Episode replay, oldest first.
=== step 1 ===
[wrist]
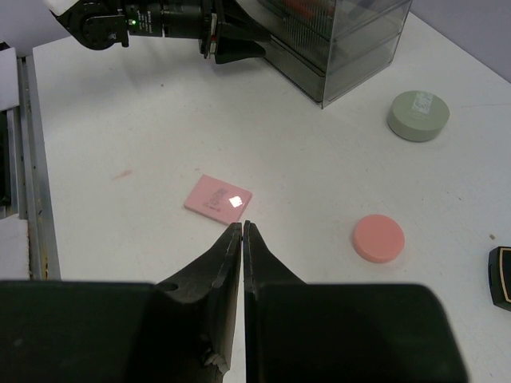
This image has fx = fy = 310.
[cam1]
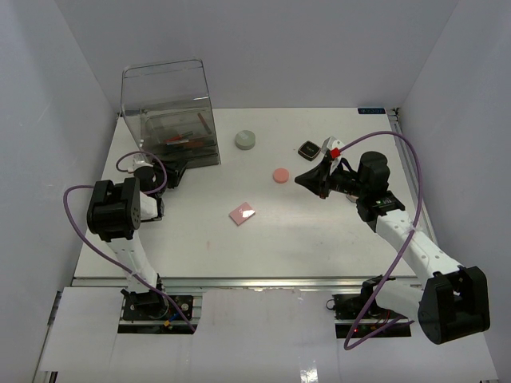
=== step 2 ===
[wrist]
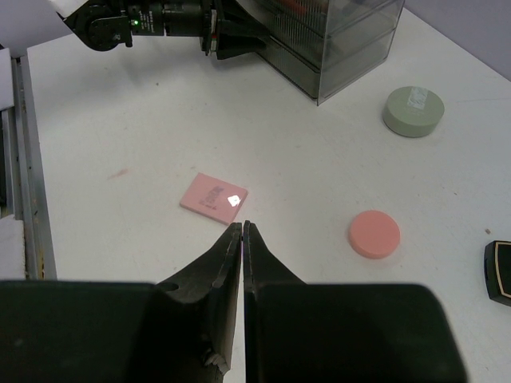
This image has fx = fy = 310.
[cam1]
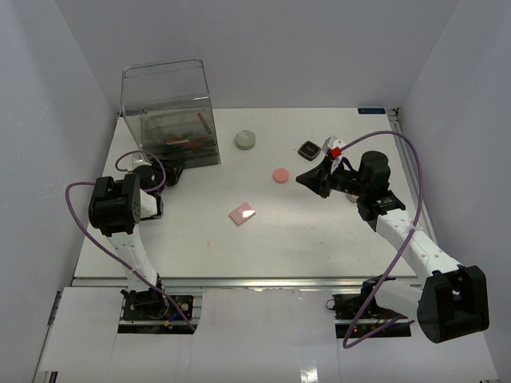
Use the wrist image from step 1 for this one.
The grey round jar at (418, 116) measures 7.4 centimetres across.
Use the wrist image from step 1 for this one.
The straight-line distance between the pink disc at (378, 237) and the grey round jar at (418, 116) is 19.1 centimetres.
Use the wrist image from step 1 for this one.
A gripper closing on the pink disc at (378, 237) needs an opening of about 5.7 centimetres.
